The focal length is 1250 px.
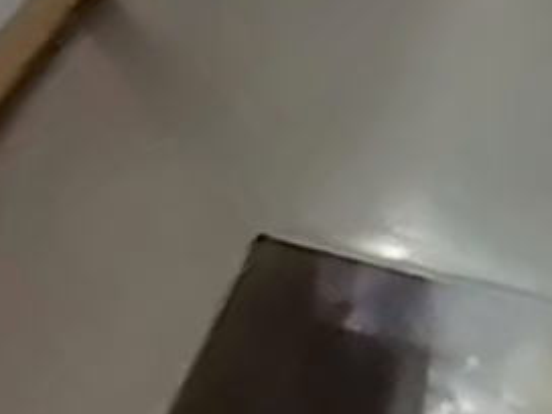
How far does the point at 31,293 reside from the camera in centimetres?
44.5

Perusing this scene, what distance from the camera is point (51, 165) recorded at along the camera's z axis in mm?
465

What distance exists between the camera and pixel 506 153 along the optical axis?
48.6 centimetres

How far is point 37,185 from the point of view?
46.0cm

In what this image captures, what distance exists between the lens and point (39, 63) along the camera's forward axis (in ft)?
1.569
